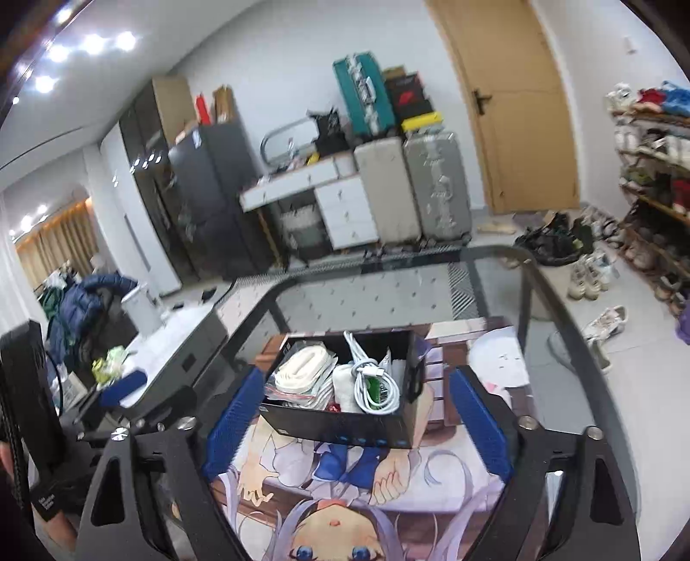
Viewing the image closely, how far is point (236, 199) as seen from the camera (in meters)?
1.928

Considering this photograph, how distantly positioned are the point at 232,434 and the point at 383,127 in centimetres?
176.4

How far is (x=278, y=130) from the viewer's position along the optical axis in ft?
6.064

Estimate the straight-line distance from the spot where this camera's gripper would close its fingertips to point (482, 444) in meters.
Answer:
0.071

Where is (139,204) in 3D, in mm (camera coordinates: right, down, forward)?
(-2495, -1081, 2108)

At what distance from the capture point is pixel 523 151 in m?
1.557

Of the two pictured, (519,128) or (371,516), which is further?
(519,128)

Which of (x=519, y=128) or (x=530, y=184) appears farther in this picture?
(x=530, y=184)

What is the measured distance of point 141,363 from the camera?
78.4 cm

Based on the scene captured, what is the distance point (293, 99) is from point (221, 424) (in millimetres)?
2450

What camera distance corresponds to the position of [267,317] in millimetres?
665

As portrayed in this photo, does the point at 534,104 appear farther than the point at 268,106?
No

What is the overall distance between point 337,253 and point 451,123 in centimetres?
138.6

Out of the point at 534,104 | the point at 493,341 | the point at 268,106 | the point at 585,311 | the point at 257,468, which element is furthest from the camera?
the point at 268,106

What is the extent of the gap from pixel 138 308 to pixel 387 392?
128.6 centimetres

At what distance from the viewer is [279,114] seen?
1.826 m

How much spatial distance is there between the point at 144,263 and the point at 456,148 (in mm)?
3570

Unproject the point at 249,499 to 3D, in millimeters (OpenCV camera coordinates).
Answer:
(-129, 238, 226)

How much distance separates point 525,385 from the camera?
0.864 feet

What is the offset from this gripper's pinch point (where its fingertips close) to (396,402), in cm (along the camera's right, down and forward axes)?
(3.5, 5.8, 9.9)

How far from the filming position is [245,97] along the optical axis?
1.757 metres

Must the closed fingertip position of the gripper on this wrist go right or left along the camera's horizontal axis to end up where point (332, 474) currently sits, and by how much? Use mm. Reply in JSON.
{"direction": "left", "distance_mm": 29}

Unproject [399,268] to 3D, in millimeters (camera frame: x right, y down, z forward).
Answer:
(110, -79, 686)

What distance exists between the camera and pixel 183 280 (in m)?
2.642

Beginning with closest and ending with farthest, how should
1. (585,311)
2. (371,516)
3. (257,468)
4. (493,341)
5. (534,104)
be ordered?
(371,516) → (257,468) → (493,341) → (585,311) → (534,104)

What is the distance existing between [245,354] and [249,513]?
39.1 cm

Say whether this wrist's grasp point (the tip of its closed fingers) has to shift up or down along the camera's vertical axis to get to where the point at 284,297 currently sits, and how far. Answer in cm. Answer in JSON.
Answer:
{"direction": "up", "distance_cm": 4.2}
